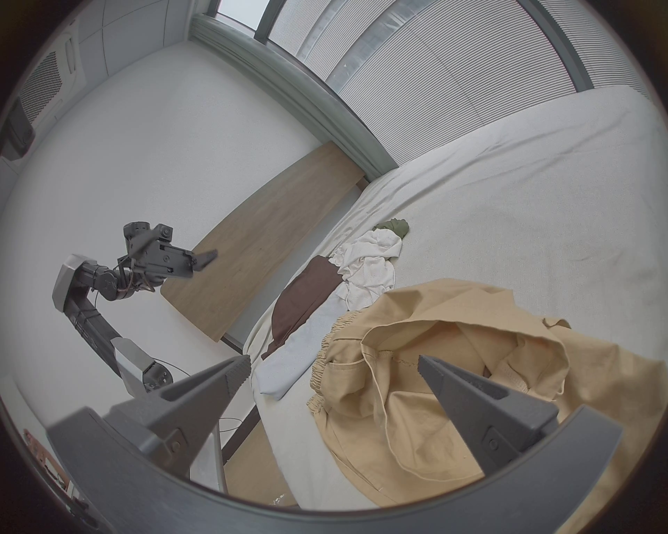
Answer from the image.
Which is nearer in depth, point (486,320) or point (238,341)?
Point (486,320) is closer.
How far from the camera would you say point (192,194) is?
Roughly 31.4in.
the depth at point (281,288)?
38.8in.
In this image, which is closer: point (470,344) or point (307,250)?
Point (470,344) is closer to the camera.
